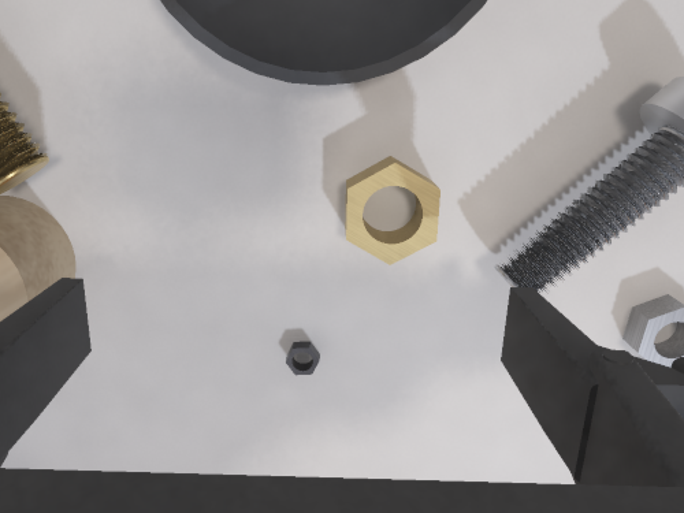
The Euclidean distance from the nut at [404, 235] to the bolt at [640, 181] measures 0.06 m.
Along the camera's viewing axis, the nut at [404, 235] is 0.17 m out.
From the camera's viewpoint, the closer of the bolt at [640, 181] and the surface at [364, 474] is the bolt at [640, 181].
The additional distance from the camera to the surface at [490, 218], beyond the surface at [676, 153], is 0.03 m.
